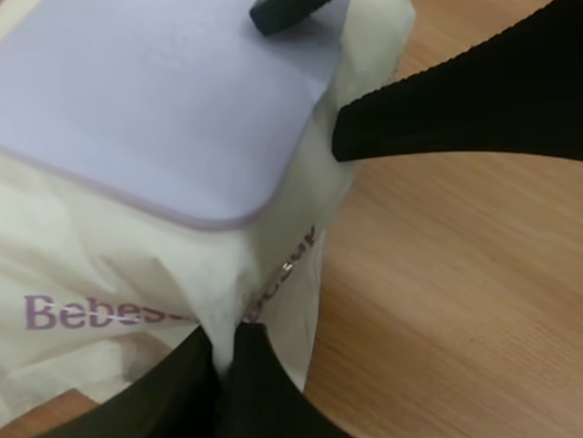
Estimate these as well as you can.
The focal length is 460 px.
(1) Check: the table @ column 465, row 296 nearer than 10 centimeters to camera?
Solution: no
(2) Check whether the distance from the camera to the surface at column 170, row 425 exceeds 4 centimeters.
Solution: yes
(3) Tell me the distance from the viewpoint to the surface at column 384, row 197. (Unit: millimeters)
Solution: Roughly 202 millimeters from the viewpoint.
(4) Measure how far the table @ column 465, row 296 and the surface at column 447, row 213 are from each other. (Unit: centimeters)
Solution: It comes to 3.9 centimeters.
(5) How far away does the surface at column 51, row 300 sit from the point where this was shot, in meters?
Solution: I'd say 0.112 meters.
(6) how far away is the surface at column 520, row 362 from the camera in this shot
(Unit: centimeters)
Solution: The depth is 17.9 centimeters.
